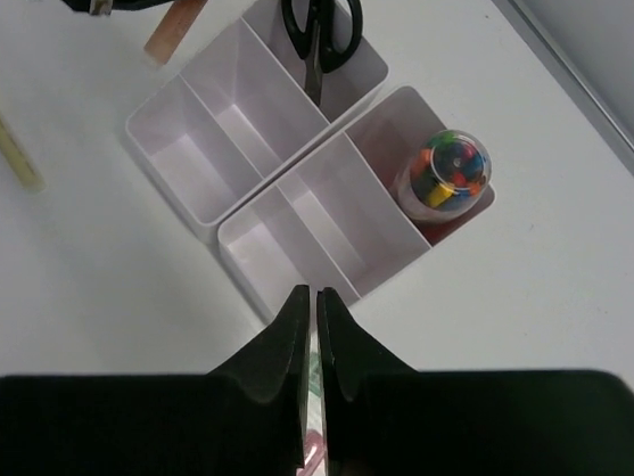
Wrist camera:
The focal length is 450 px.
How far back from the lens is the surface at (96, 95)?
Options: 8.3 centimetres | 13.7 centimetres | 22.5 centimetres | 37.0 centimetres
37.0 centimetres
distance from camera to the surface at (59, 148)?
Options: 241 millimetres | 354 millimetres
354 millimetres
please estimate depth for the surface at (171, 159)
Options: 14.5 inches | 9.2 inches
14.5 inches
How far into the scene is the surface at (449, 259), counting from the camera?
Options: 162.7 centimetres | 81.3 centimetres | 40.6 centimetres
40.6 centimetres
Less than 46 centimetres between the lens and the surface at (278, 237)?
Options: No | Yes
Yes
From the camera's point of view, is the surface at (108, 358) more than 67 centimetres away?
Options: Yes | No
No
